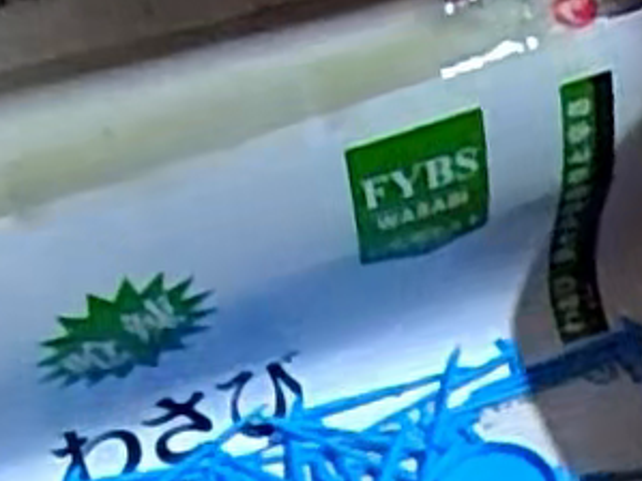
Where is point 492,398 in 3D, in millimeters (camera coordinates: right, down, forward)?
(116, 107, 933)

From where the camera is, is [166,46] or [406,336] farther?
[406,336]

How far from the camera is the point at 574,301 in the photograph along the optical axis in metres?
0.959

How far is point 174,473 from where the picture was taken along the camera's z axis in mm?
902

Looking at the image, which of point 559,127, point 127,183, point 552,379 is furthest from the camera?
point 552,379

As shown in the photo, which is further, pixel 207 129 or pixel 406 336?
pixel 406 336

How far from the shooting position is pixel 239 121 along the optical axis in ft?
2.504

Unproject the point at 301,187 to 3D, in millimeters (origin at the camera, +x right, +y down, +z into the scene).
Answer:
(-11, -30, 790)

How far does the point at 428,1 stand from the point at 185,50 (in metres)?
0.144

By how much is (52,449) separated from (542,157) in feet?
1.177

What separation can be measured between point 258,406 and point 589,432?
0.724 ft

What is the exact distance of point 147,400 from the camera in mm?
875

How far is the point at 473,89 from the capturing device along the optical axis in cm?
80.8

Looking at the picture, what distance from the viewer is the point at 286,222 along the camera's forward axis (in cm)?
80.5

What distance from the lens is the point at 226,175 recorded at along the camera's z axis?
0.767m

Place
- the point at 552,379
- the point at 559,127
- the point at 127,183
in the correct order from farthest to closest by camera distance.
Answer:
the point at 552,379 > the point at 559,127 > the point at 127,183

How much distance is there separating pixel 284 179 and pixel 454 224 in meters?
0.133

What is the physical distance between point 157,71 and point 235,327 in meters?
0.180

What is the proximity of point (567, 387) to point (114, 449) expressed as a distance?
30.5cm

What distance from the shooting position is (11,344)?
0.788 m

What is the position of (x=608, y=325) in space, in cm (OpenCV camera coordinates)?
(20.5, 6.0, 97.9)

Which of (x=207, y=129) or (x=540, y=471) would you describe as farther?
(x=540, y=471)

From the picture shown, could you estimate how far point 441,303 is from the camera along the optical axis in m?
0.908
